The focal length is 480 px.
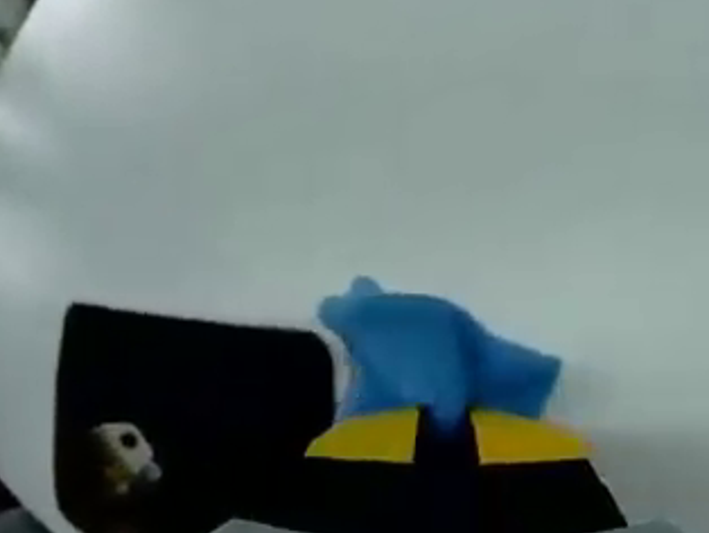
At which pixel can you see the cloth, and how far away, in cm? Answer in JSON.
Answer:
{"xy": [432, 353], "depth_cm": 11.5}

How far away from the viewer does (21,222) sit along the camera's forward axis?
1.254 feet

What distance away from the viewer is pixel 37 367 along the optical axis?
31.1cm

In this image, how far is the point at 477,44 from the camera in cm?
20.9

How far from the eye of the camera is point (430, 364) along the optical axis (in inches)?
4.52

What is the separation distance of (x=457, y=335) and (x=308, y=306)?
0.349ft

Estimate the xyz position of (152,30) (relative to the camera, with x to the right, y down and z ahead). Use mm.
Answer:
(-188, -200, 360)

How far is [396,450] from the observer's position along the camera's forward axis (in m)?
0.09

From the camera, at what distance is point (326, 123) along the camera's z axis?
0.775ft

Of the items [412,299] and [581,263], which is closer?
[412,299]

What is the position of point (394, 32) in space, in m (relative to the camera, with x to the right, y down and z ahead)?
(0.019, -0.125, 0.234)

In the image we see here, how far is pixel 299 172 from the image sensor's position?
23.5cm

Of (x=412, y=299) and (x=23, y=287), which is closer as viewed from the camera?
(x=412, y=299)

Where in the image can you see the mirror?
(186, 389)

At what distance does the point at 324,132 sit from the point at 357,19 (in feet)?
0.25

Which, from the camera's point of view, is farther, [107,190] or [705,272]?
[107,190]

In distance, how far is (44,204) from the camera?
1.194 ft

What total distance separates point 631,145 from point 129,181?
0.30m

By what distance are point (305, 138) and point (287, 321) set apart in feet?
0.31
